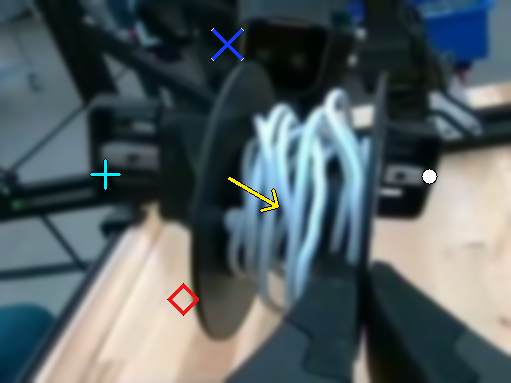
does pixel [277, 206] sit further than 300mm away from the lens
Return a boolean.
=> False
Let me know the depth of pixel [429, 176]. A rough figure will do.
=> Approx. 272mm
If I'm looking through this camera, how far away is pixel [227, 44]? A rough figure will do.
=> Approx. 301mm
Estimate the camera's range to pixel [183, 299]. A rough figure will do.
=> Approx. 501mm
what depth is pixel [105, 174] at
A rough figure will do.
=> Approx. 261mm
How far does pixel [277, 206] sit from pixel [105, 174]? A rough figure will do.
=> Approx. 160mm
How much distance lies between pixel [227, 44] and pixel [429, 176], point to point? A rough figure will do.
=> Approx. 139mm
